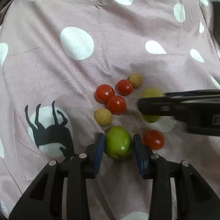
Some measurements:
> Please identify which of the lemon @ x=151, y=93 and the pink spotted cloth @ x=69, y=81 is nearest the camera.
Going with the lemon.
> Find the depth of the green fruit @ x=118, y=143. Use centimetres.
About 10.1 cm from the camera.
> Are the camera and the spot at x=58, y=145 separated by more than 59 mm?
yes
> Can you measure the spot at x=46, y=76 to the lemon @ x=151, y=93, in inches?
Looks like 6.1 in.
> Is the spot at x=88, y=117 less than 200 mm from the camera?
yes
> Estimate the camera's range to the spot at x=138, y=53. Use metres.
0.193 m, roughly.
